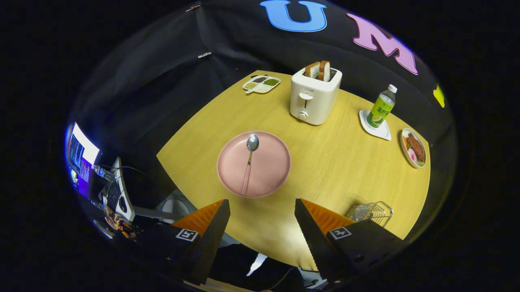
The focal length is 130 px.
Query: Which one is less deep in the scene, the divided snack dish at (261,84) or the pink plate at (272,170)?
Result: The pink plate.
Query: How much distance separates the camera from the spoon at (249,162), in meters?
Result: 0.365 m.
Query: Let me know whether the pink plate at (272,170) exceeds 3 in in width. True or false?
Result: True.
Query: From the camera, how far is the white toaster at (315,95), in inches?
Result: 11.9 in.
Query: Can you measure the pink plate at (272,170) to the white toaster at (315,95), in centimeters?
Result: 25.2 cm.
